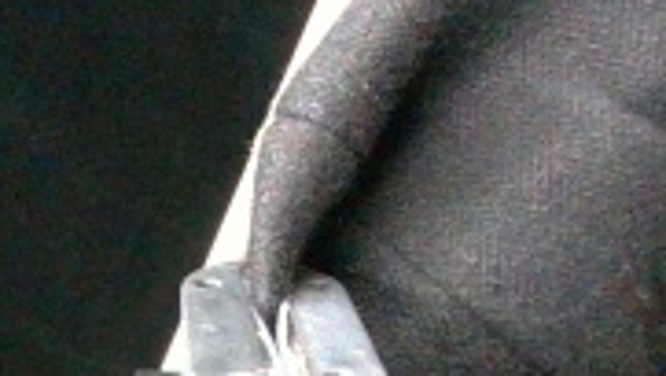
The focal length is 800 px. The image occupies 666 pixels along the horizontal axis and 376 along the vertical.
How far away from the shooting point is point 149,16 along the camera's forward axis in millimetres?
1381

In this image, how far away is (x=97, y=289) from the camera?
1373 mm

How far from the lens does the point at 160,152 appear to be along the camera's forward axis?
142.6cm

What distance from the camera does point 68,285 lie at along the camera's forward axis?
1333mm

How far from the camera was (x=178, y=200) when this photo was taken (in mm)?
1465

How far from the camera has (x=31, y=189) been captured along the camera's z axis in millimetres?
1271

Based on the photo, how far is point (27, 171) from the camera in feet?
4.15

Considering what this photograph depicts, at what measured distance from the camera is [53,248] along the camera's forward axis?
4.292 feet

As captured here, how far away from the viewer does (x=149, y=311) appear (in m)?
1.45
